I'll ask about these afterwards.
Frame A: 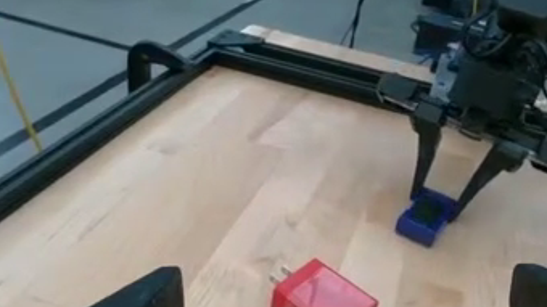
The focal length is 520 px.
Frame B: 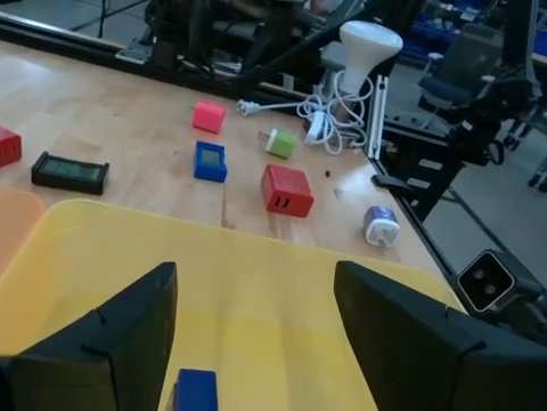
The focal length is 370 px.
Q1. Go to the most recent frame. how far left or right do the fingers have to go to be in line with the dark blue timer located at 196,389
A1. For the dark blue timer located at 196,389: 2.0cm left.

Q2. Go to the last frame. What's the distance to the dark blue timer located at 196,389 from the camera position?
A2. The depth is 14.2cm.

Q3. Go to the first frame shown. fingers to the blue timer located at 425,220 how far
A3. 34.3cm in a straight line.

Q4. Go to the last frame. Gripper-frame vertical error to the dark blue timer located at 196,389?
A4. Estimate: 5.9cm down.

